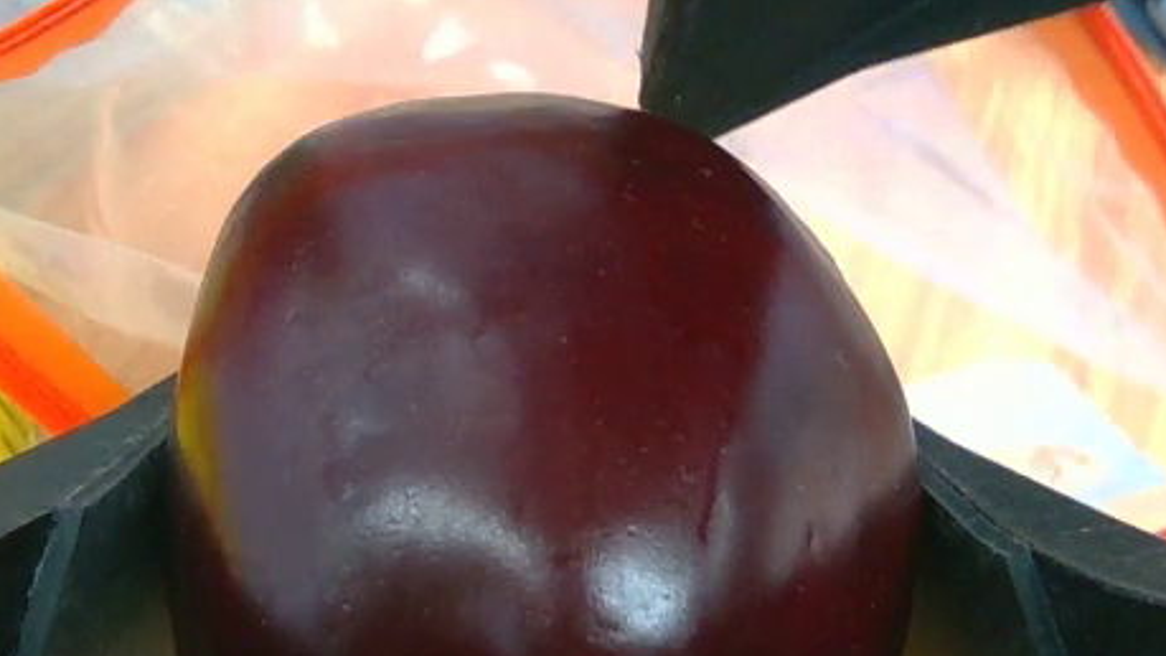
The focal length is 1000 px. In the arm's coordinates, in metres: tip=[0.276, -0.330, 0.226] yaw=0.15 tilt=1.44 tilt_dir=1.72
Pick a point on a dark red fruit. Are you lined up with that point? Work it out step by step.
Dark red fruit: at (552, 494)
Spot straight below the gripper: (536, 374)
Gap right in the picture ≈ 0.003 m
Gap up in the picture ≈ -0.041 m
Picture right, in the arm's axes = (cos(yaw), sin(yaw)) = (cos(0.15), sin(0.15)) = (0.989, 0.149)
Picture up, in the arm's axes = (-sin(yaw), cos(yaw)) = (-0.149, 0.989)
Move = gap right × picture right + gap up × picture up = 0.003 × (0.989, 0.149) + (-0.041) × (-0.149, 0.989) = (0.009, -0.040) m
Target = tip + move = (0.276, -0.330) + (0.009, -0.040) = (0.285, -0.370) m
Distance to move = √(0.009² + (-0.040)²) = 0.041 m
Lined up (within 0.02 m)? 0.041 ≥ 0.02, so no
